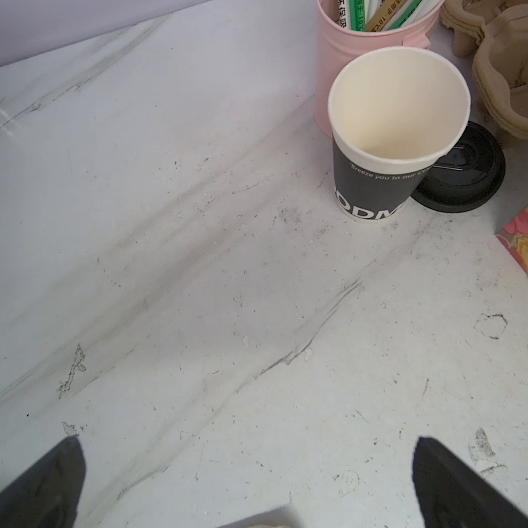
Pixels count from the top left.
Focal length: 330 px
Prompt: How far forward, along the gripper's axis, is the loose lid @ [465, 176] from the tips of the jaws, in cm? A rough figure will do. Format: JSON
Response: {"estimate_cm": 23}

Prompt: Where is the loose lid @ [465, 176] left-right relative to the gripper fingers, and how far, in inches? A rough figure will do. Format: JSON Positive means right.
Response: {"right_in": 8}

